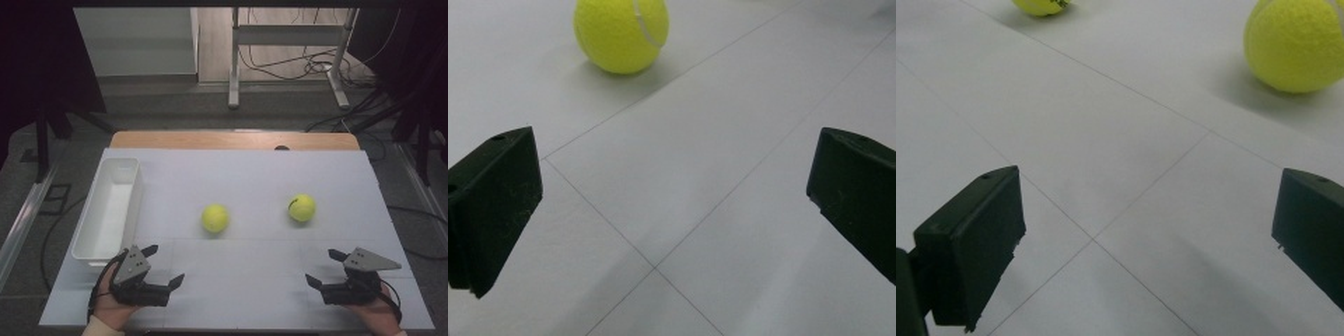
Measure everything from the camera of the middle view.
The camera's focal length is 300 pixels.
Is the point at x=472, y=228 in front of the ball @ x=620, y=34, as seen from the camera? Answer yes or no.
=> Yes.
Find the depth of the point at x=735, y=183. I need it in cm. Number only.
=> 17.2
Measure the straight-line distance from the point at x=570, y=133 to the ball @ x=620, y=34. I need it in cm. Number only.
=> 7.0
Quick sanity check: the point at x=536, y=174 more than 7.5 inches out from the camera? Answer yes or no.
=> No.
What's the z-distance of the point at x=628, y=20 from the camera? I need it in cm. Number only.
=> 18.4
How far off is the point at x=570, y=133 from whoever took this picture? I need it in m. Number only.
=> 0.189
